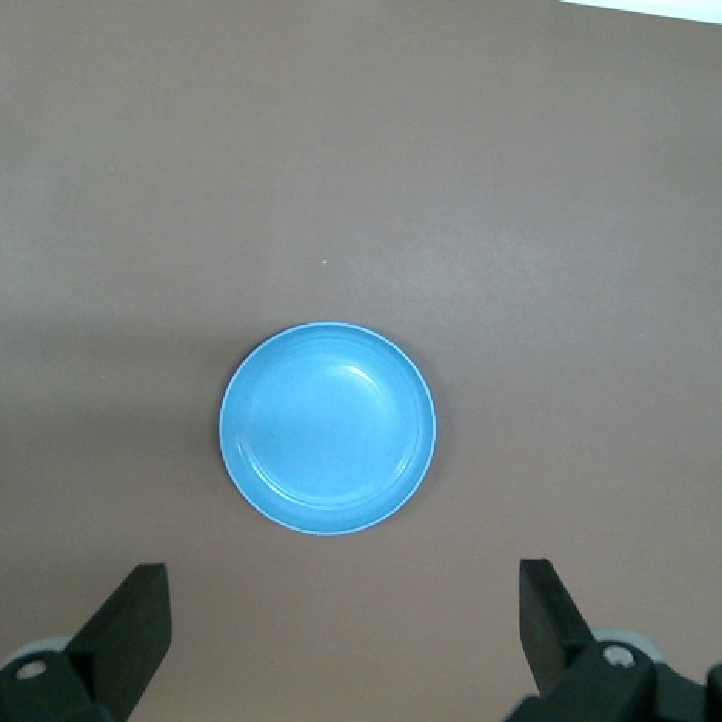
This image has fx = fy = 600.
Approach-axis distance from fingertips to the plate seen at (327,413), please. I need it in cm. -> about 39.4 cm
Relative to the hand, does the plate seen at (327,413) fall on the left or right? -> left
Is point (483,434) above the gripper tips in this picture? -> yes
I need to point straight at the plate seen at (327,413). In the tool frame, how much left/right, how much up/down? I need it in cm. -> 3.9 cm to the left and 4.1 cm down
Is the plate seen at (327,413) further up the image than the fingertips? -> yes
